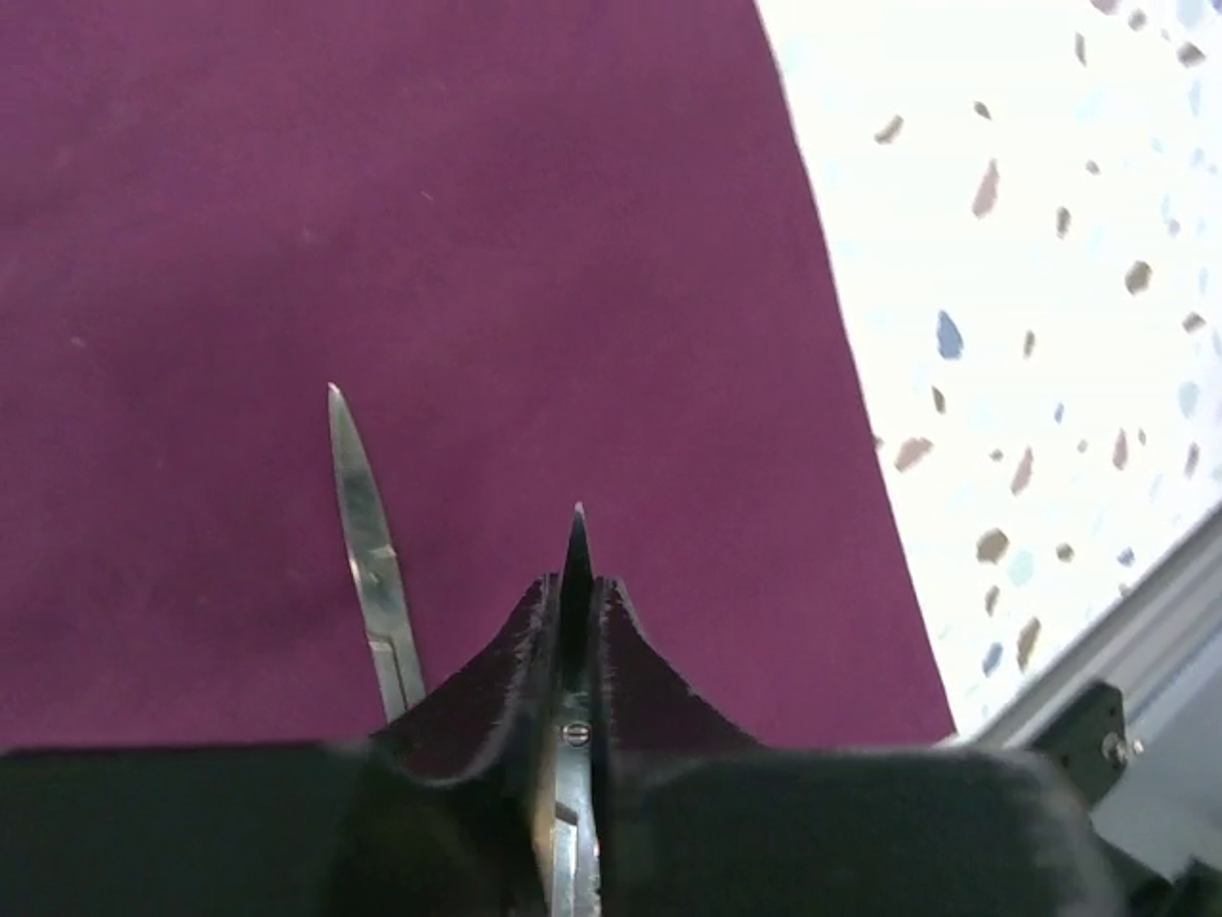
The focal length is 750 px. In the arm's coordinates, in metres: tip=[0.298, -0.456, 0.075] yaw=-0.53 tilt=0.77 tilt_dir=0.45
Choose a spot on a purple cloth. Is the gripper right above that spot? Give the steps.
Purple cloth: pixel (520, 220)
Going straight down, the gripper lands at: (490, 515)
Gap right in the picture ~ 0.010 m
Gap up in the picture ~ 0.074 m
Picture right, in the arm's axes = (cos(yaw), sin(yaw)) = (cos(-0.53), sin(-0.53)) = (0.863, -0.506)
Picture up, in the arm's axes = (-sin(yaw), cos(yaw)) = (0.506, 0.863)
Move = gap right * picture right + gap up * picture up = 0.010 * (0.863, -0.506) + 0.074 * (0.506, 0.863) = (0.046, 0.059) m
Target = tip + move = (0.298, -0.456) + (0.046, 0.059) = (0.344, -0.397) m
Distance to move = sqrt(0.046**2 + 0.059**2) = 0.075 m
Lined up (within 0.02 m)? 0.075 >= 0.02, so no
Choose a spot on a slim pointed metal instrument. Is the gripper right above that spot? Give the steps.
Slim pointed metal instrument: pixel (367, 533)
Going straight down, the gripper lands at: (490, 515)
Gap right in the picture ~ -0.031 m
Gap up in the picture ~ -0.001 m
Picture right, in the arm's axes = (cos(yaw), sin(yaw)) = (cos(-0.53), sin(-0.53)) = (0.863, -0.506)
Picture up, in the arm's axes = (-sin(yaw), cos(yaw)) = (0.506, 0.863)
Move = gap right * picture right + gap up * picture up = -0.031 * (0.863, -0.506) + (-0.001) * (0.506, 0.863) = (-0.027, 0.015) m
Target = tip + move = (0.298, -0.456) + (-0.027, 0.015) = (0.271, -0.441) m
Distance to move = sqrt((-0.027)**2 + 0.015**2) = 0.031 m
Lined up (within 0.02 m)? 0.031 >= 0.02, so no
